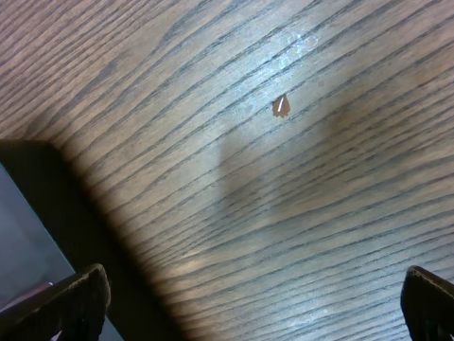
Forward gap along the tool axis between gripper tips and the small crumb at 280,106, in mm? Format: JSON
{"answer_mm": 85}
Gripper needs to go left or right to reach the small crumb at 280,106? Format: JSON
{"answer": "right"}
